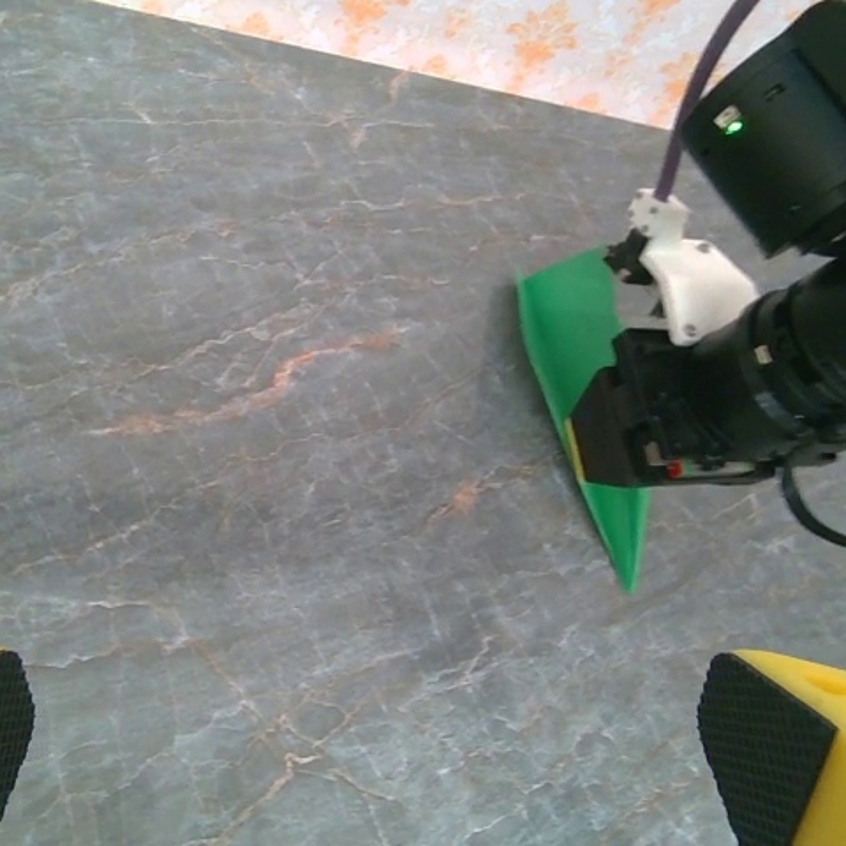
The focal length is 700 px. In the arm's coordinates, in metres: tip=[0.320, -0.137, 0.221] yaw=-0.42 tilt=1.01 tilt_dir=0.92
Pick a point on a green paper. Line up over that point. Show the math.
Green paper: at (570, 325)
Going straight down, the gripper lands at: (188, 767)
Error right in the image ≈ 0.190 m
Error up in the image ≈ 0.237 m
Image right, in the arm's axes = (cos(yaw), sin(yaw)) = (cos(-0.42), sin(-0.42)) = (0.913, -0.408)
Image up, in the arm's axes = (-sin(yaw), cos(yaw)) = (0.408, 0.913)
Move = error right × image right + error up × image up = 0.190 × (0.913, -0.408) + 0.237 × (0.408, 0.913) = (0.270, 0.139) m
Target = tip + move = (0.320, -0.137) + (0.270, 0.139) = (0.590, 0.002) m
Length of the move = √(0.270² + 0.139²) = 0.304 m
Already lined up (within 0.02 m)? 0.304 ≥ 0.02, so no
